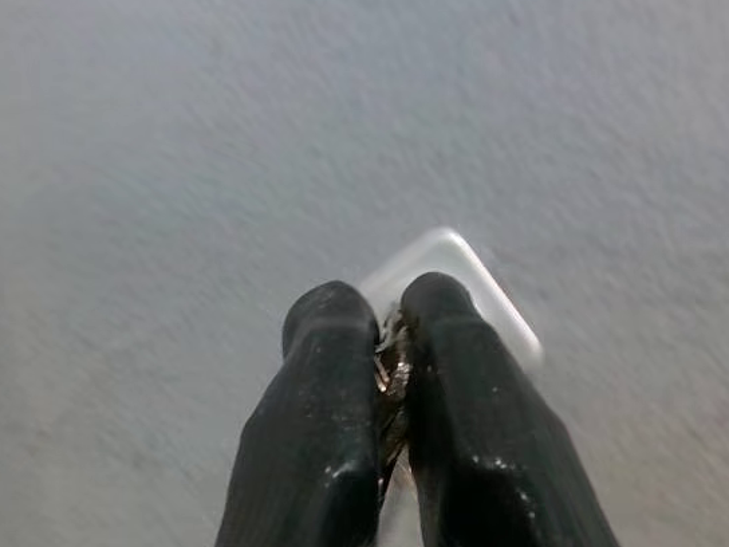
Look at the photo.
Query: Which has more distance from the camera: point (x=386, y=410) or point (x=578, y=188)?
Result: Point (x=578, y=188)
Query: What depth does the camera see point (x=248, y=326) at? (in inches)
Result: 6.5 inches
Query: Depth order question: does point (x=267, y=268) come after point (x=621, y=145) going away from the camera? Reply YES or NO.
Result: YES
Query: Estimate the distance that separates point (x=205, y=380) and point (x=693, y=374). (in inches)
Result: 5.2 inches
